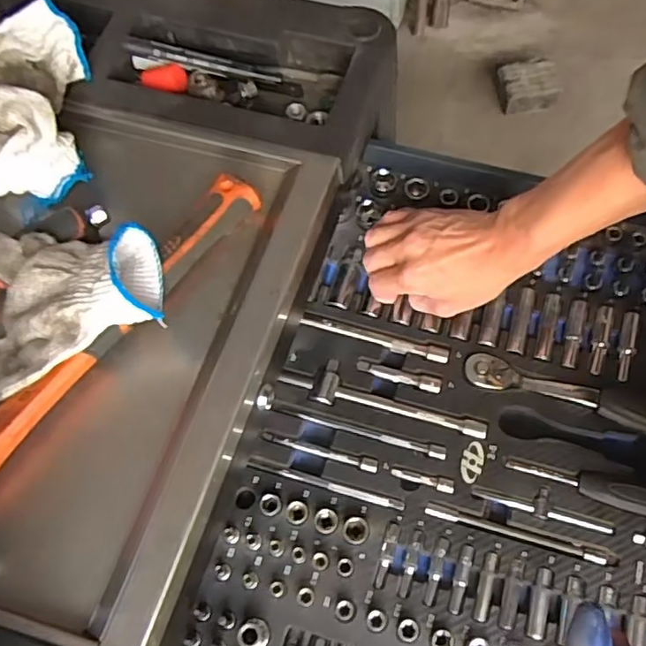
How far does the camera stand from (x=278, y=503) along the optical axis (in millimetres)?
461

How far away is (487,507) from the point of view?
44.8 cm

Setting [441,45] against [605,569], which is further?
[441,45]

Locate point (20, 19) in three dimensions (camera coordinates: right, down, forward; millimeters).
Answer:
(-228, -228, 507)

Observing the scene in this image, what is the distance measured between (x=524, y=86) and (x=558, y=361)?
142.1 cm

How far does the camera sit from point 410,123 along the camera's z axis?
5.838 feet

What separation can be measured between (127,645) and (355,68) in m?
0.461

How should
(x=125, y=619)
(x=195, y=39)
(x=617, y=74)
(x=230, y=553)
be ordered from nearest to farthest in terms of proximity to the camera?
(x=125, y=619) → (x=230, y=553) → (x=195, y=39) → (x=617, y=74)

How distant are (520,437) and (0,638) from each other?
382 mm

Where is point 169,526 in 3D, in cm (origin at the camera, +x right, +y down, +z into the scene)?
(-9.3, 12.6, 36.2)

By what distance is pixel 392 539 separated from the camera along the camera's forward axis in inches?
17.47

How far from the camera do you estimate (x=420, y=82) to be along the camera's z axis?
1.831 metres

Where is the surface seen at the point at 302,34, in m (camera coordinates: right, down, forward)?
(-0.014, -0.244, 0.540)

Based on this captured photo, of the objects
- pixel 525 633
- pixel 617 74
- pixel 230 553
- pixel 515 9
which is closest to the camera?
pixel 525 633

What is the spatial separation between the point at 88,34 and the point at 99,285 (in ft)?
1.052

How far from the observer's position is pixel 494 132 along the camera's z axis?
1.740m

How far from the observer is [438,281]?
18.28 inches

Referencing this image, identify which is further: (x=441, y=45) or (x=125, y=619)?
(x=441, y=45)

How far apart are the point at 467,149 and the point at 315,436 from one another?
4.791ft

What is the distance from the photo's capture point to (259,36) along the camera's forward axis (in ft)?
1.791

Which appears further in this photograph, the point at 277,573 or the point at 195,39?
the point at 195,39

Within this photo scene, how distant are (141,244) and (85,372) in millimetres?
96

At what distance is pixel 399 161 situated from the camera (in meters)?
0.585
